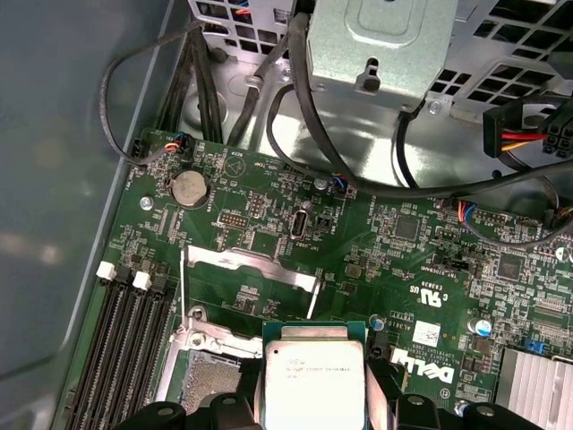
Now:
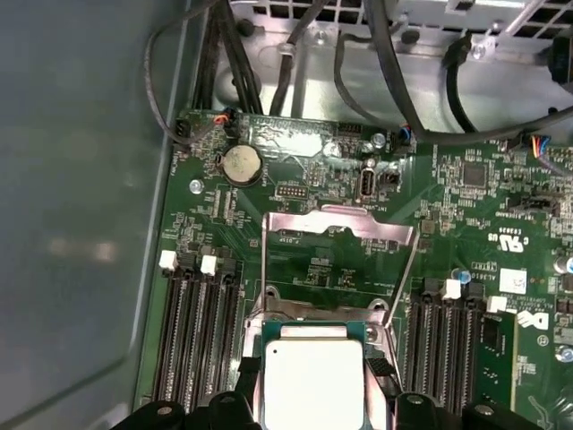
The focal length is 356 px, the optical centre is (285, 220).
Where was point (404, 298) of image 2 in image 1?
hidden
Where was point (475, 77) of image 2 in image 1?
[428, 131]
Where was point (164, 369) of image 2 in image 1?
[91, 369]
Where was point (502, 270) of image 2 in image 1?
[418, 321]
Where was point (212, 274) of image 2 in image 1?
[143, 289]
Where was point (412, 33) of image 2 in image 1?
[373, 82]
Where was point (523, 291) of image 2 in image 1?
[434, 344]
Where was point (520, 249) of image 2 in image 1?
[438, 304]
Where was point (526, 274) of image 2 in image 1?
[440, 329]
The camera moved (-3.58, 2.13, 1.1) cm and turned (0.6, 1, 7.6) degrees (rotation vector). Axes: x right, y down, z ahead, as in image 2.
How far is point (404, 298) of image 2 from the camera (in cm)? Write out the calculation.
Same point in image 1: hidden, so can't triangulate
Depth by eye: about 18.0 cm
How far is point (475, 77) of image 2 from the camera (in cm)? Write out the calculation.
Same point in image 1: (428, 131)
Lens distortion: small
Without the rotation = (428, 131) rotated by (-0.6, -1, -7.6) degrees = (408, 118)
Disparity in x = 408 - 475 = -67 px
Pixels from centre = 408 - 285 = 123 px
Depth = (focal length * move right - pixels from centre * move ahead) / disparity = (356 * (-3.58) - 123 * 1.1) / (-67) = (-1274.48 - 135.3) / (-67) = -1409.78 / (-67) = 21.0 cm
